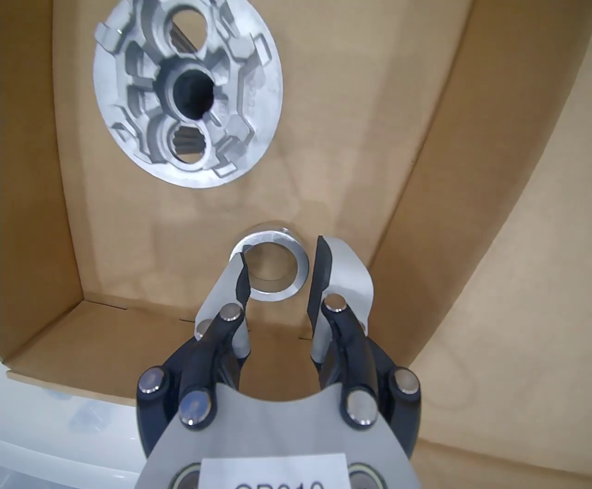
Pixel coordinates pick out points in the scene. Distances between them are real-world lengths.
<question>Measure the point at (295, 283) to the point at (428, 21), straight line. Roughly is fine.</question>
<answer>~17 cm.</answer>
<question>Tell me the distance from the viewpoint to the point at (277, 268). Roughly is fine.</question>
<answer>~16 cm.</answer>
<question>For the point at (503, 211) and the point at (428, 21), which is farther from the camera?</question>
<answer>The point at (428, 21).</answer>
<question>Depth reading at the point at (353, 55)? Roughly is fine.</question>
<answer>~11 cm.</answer>
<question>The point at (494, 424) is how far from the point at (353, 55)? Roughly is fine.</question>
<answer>~23 cm.</answer>
